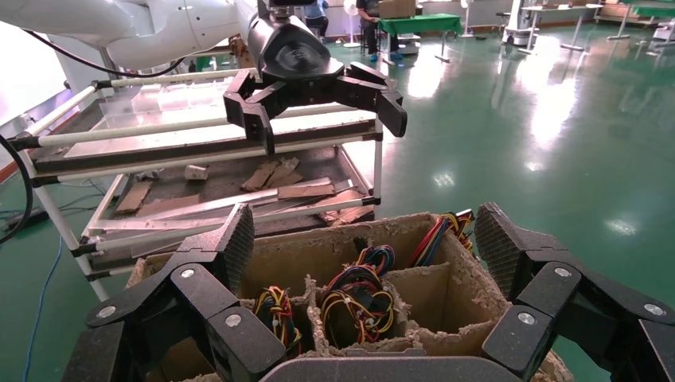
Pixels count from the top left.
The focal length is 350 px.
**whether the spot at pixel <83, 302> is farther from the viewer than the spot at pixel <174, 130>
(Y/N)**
Y

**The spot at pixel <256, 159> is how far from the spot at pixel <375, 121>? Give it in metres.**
0.81

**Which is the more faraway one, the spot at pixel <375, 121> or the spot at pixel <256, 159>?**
spot at pixel <256, 159>

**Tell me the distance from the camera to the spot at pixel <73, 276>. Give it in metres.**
1.53

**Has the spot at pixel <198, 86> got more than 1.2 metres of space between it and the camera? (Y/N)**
Y

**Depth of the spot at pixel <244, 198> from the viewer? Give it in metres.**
1.46

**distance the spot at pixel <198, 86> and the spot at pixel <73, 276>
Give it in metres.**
1.01

